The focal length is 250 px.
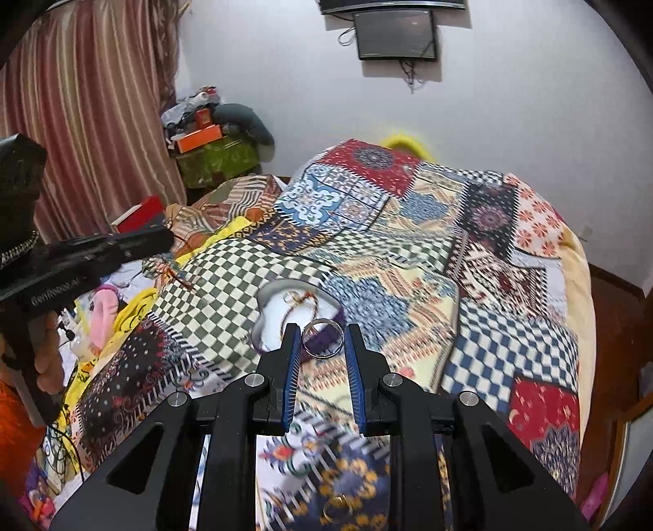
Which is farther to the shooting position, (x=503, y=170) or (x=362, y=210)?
(x=503, y=170)

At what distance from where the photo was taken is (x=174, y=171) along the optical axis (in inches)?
60.24

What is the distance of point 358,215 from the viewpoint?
525 mm

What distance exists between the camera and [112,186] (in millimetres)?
1223

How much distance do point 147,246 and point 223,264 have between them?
22.5cm

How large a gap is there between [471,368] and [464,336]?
0.113 feet

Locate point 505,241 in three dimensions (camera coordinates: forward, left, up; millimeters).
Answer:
(433, -405, 62)

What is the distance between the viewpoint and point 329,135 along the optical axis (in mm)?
1384

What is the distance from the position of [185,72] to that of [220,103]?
709mm

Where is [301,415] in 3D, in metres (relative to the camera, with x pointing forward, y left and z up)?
(0.184, 0.013, -0.121)

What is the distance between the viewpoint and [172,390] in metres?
0.227

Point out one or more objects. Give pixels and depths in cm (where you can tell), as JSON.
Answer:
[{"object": "thin gold ring", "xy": [338, 509]}, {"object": "bed", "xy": [510, 327], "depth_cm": 24.0}, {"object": "red thread bracelet", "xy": [304, 304]}, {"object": "silver bangle", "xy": [323, 339]}, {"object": "white tray", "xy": [269, 317], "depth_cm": 27.4}]

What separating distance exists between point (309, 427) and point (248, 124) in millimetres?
1670

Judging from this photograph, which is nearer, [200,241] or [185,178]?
[200,241]

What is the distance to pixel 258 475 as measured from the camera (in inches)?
5.58

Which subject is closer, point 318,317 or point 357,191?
point 318,317

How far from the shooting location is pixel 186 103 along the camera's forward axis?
52.10 inches

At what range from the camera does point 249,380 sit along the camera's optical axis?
76mm
